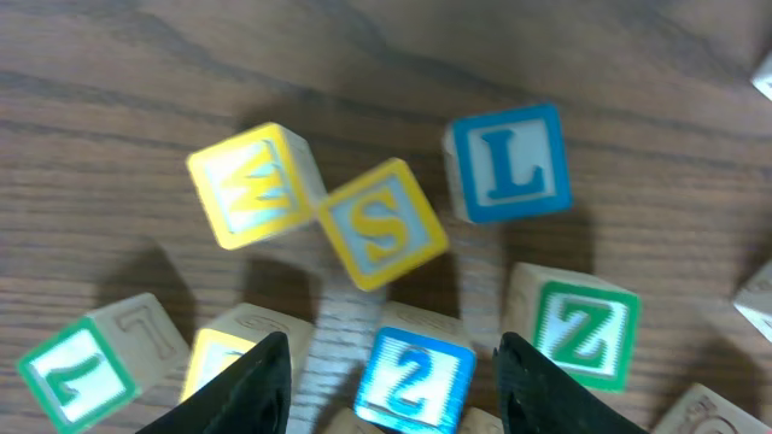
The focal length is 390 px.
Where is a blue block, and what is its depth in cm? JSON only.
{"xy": [504, 150], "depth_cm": 11.2}
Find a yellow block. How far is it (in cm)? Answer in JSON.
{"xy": [379, 222], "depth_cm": 11.4}
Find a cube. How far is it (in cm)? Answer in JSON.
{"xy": [253, 172], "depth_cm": 11.6}
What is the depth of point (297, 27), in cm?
14.5
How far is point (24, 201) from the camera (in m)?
0.152
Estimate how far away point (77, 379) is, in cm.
12.1
